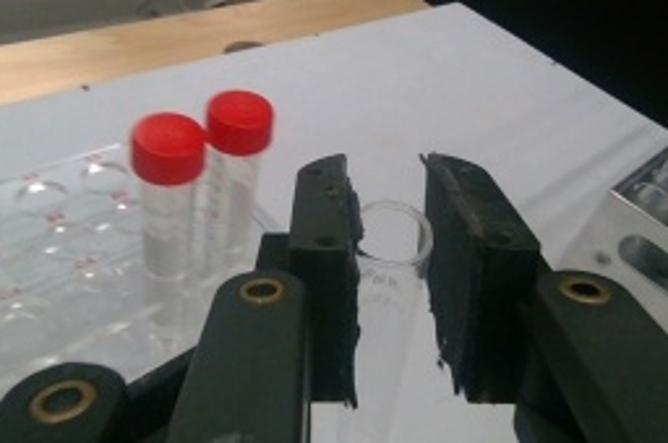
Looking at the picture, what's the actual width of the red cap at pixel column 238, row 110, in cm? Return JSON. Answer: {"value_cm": 1.9}
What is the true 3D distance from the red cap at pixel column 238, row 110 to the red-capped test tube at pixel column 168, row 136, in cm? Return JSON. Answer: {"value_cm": 2.5}
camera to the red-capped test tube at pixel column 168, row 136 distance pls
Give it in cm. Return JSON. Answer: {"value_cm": 15.8}
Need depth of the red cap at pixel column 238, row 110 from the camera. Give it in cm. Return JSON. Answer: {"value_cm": 17.2}
